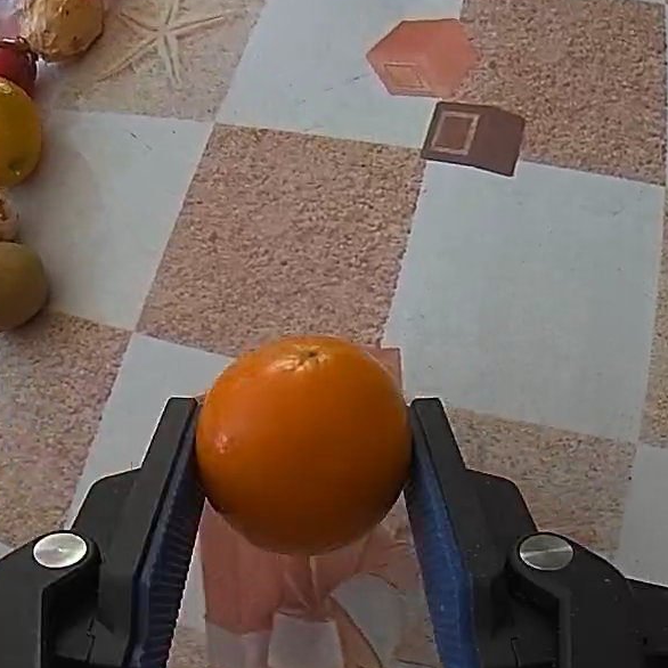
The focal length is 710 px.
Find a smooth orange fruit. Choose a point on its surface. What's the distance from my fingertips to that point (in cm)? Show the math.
Where the fingertips would meet: pixel (310, 432), depth ≈ 12.9 cm
Smooth orange fruit: pixel (306, 423), depth ≈ 9.9 cm
Forward = object depth − fingertip depth = 9.9 − 12.9 = -3.0 cm
Right of the fingertips ≈ -0.1 cm
Down from the fingertips ≈ -1.0 cm
Distance = √(forward² + right² + down²) = √((-3.0)² + (-0.1)² + (-1.0)²) = 3.2 cm
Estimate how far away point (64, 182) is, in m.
0.206
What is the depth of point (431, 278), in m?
0.167
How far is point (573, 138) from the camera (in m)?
0.173
